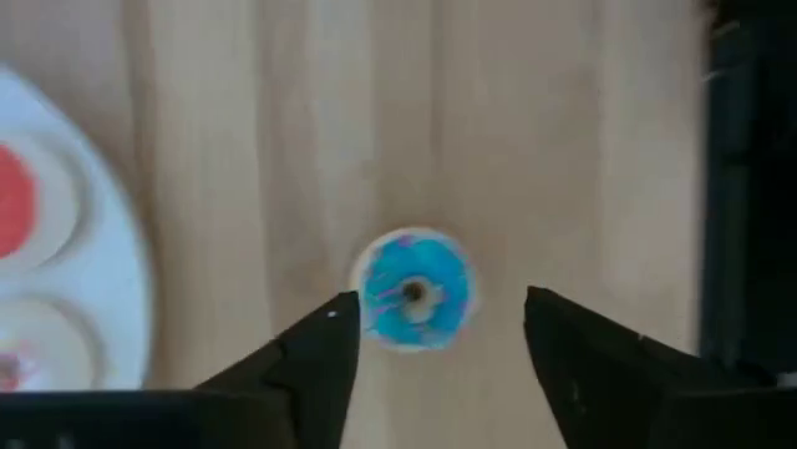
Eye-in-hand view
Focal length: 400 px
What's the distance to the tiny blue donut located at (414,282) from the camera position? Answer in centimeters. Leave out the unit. 15.7
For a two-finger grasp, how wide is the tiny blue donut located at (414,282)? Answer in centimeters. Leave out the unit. 4.9
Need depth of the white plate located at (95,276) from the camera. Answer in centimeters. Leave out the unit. 15.0
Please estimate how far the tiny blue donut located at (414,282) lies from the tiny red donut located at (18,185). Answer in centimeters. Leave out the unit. 14.7
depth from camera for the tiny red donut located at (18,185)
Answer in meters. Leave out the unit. 0.143
